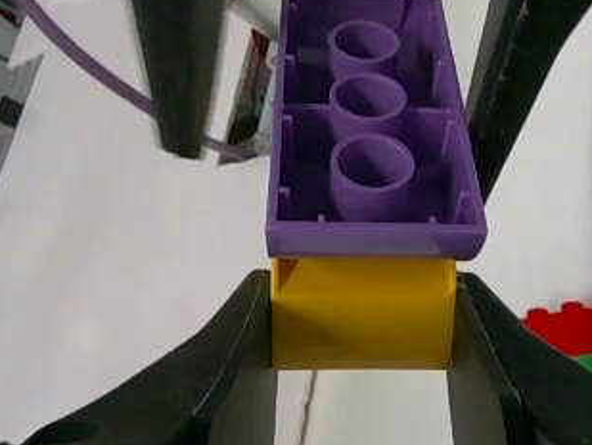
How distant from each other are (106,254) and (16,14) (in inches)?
33.82

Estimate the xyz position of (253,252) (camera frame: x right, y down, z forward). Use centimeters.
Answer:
(-2.6, 1.9, 48.9)

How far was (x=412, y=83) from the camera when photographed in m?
0.14

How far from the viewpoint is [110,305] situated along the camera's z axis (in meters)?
0.59

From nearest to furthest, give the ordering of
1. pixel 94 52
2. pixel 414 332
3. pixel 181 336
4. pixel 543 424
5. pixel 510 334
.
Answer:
pixel 543 424
pixel 510 334
pixel 414 332
pixel 181 336
pixel 94 52

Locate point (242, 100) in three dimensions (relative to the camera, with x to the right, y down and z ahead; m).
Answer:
(-0.038, -0.089, 0.556)

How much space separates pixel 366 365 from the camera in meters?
0.13

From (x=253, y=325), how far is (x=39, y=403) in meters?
0.54

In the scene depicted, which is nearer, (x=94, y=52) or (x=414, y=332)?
(x=414, y=332)

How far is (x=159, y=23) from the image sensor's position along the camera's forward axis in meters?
0.12

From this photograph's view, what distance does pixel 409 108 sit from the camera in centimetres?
12.9

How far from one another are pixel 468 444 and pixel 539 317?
209 millimetres

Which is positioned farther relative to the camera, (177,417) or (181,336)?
(181,336)

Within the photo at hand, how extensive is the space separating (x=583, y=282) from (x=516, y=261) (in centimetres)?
3.7

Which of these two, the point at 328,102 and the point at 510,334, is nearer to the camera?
the point at 510,334

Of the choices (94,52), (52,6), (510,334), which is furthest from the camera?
(52,6)

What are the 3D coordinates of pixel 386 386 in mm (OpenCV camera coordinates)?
(46, 83, 385)

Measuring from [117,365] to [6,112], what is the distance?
42.2 cm

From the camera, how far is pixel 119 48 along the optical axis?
0.75 m

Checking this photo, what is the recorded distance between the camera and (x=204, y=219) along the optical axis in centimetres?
54.2

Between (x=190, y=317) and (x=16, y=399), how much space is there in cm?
21.3

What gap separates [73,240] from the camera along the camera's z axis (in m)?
0.67

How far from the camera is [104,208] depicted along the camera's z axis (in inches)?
25.65
